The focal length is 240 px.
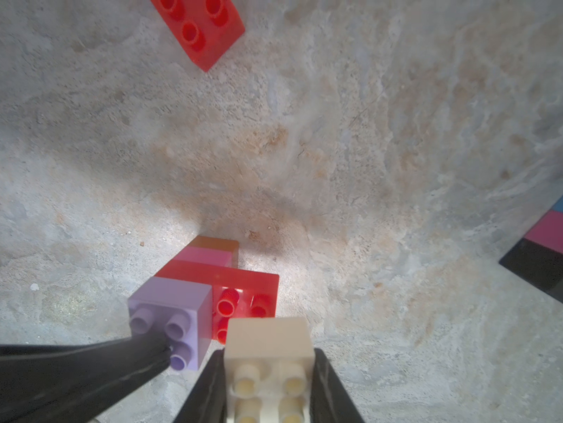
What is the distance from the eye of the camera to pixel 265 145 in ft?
0.497

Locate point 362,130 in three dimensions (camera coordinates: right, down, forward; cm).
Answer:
(4.7, -4.4, 14.6)

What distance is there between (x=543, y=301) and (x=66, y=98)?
339 millimetres

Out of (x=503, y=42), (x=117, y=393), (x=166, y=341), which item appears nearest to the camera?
(x=117, y=393)

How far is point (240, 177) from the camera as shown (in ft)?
0.517

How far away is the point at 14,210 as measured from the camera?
0.174m

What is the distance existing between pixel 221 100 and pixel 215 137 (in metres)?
0.021

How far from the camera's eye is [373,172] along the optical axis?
152 millimetres

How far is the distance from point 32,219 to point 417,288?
0.295 metres

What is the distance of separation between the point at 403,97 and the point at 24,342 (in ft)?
1.213

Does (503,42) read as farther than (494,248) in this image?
No

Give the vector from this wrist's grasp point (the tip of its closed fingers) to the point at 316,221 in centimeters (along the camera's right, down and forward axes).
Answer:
(2.9, -4.9, 6.9)

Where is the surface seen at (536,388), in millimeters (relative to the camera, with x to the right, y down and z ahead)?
(189, 122, 183)

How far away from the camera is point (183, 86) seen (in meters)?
0.146

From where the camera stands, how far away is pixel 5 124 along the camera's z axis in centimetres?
15.8

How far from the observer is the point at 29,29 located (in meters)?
0.143

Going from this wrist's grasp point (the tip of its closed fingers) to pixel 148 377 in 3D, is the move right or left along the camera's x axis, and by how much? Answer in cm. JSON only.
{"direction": "left", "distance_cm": 4.5}

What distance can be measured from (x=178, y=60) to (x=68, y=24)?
71 mm

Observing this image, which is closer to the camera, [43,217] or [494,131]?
[494,131]

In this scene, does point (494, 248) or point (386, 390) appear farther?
point (386, 390)

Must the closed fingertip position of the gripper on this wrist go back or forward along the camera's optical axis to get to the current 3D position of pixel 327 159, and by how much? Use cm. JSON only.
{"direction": "forward", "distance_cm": 5.9}

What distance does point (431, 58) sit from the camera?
13.6 centimetres

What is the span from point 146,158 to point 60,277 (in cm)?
13.1

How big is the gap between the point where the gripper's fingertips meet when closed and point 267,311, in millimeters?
28

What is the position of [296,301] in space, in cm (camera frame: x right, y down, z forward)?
(1.0, 6.4, 17.8)

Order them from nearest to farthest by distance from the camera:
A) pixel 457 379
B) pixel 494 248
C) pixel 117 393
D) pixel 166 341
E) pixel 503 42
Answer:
pixel 117 393 → pixel 166 341 → pixel 503 42 → pixel 494 248 → pixel 457 379

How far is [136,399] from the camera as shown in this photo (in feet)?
0.708
